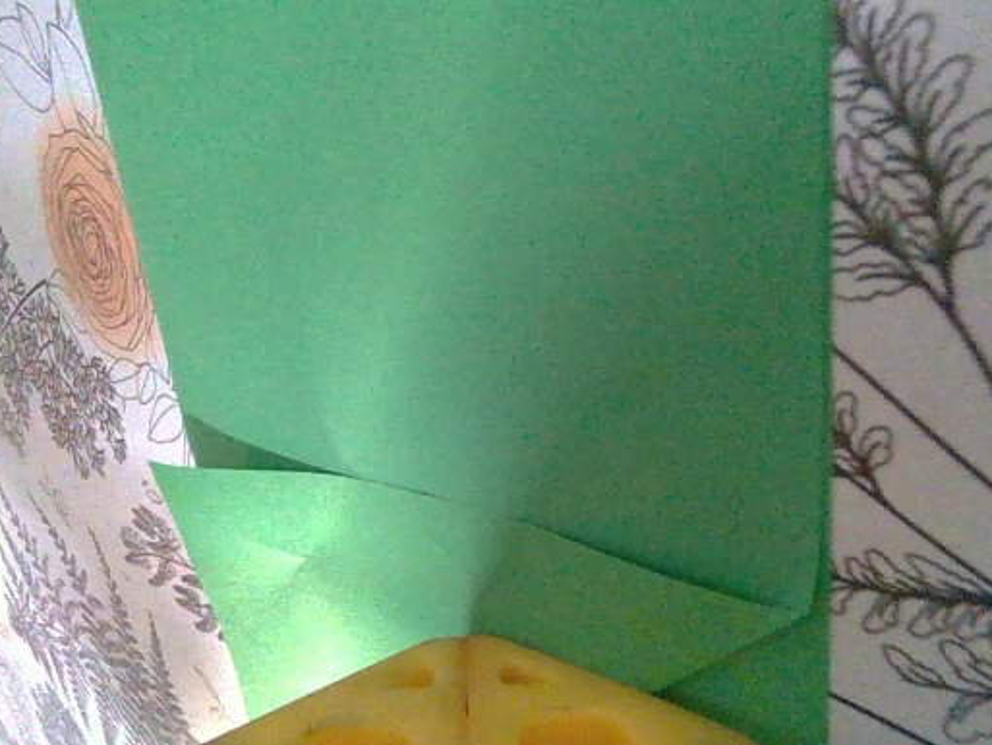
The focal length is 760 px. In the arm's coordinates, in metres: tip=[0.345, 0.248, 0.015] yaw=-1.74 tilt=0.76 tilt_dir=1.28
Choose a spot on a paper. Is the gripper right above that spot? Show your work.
Paper: at (451, 213)
Where the gripper would land: (475, 666)
Gap right in the picture ≈ -0.001 m
Gap up in the picture ≈ 0.056 m
Picture right, in the arm's axes = (cos(yaw), sin(yaw)) = (cos(-1.74), sin(-1.74)) = (-0.168, -0.986)
Picture up, in the arm's axes = (-sin(yaw), cos(yaw)) = (0.986, -0.168)
Move = gap right × picture right + gap up × picture up = -0.001 × (-0.168, -0.986) + 0.056 × (0.986, -0.168) = (0.055, -0.008) m
Goal = tip + move = (0.345, 0.248) + (0.055, -0.008) = (0.400, 0.240) m
Length of the move = √(0.055² + (-0.008)²) = 0.056 m
Lined up (within 0.02 m)? 0.056 ≥ 0.02, so no
